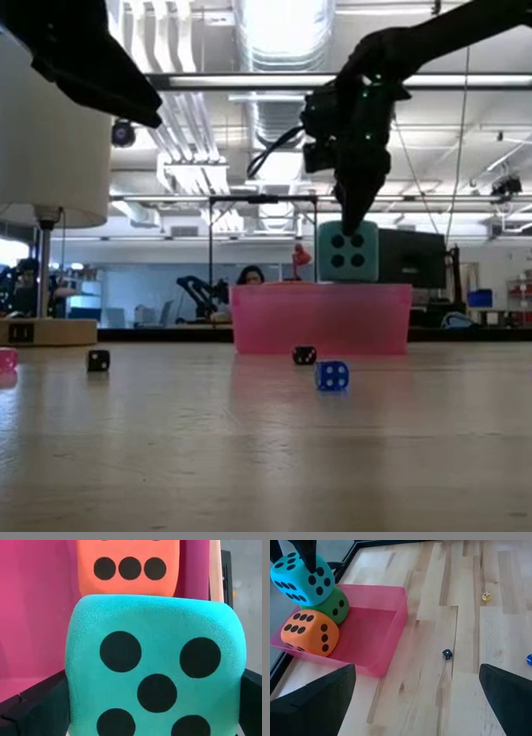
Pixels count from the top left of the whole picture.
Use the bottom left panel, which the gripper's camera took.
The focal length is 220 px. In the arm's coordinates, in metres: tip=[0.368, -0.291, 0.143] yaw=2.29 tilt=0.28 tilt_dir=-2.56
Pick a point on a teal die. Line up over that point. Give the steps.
Teal die: at (155, 678)
Where the gripper would land: (156, 677)
Error right in the image ≈ -0.004 m
Error up in the image ≈ 0.005 m
Image right, in the arm's axes = (cos(yaw), sin(yaw)) = (cos(2.29), sin(2.29)) = (-0.659, 0.752)
Image up, in the arm's axes = (-sin(yaw), cos(yaw)) = (-0.752, -0.659)
Move = error right × image right + error up × image up = -0.004 × (-0.659, 0.752) + 0.005 × (-0.752, -0.659) = (-0.001, -0.006) m
New position = tip + move = (0.368, -0.291) + (-0.001, -0.006) = (0.367, -0.297) m
Distance to move = √((-0.001)² + (-0.006)²) = 0.006 m
Lined up before the move (within 0.02 m)? 0.006 < 0.02, so yes
